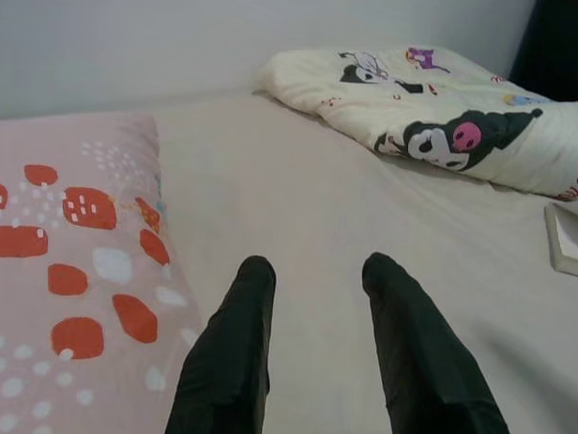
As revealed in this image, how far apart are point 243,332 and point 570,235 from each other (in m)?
0.563

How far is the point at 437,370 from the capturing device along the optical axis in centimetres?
6.4

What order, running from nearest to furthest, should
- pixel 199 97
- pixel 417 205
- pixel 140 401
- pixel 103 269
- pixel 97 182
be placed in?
pixel 140 401 < pixel 103 269 < pixel 97 182 < pixel 417 205 < pixel 199 97

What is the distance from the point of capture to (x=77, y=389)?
155 millimetres

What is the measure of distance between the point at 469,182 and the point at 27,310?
60.5 cm

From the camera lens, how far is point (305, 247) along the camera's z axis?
0.448 meters

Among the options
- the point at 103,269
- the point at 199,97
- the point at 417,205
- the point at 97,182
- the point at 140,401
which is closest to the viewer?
the point at 140,401

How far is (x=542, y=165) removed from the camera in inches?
22.50

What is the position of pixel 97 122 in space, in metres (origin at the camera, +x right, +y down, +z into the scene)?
(-0.188, -0.092, 0.376)

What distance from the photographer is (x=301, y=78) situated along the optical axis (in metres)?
0.815

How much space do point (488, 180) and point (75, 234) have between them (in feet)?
1.974

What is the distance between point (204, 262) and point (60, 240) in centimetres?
20.5

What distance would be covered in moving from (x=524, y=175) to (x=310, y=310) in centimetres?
43.3

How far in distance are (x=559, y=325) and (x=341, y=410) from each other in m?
0.251

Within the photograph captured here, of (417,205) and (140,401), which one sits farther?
(417,205)

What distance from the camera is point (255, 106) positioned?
2.652ft

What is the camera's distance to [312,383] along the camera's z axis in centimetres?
30.3

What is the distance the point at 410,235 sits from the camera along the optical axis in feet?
1.577

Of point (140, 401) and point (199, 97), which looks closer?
point (140, 401)

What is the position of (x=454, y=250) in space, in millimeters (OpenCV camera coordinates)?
(201, 41, 463)

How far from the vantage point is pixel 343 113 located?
71.7 cm

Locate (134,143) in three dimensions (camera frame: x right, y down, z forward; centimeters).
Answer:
(-15.3, -7.3, 38.1)

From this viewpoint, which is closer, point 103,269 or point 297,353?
point 103,269
